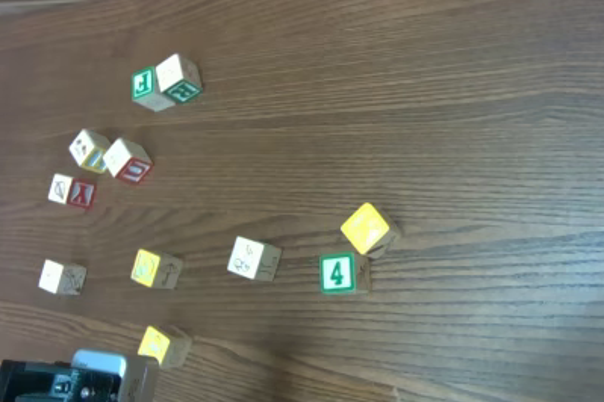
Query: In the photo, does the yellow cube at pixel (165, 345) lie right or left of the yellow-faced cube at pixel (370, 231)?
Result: left
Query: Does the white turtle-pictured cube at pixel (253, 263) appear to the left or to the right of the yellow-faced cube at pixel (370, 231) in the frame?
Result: left
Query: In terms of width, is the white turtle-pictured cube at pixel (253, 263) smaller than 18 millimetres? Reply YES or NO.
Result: NO
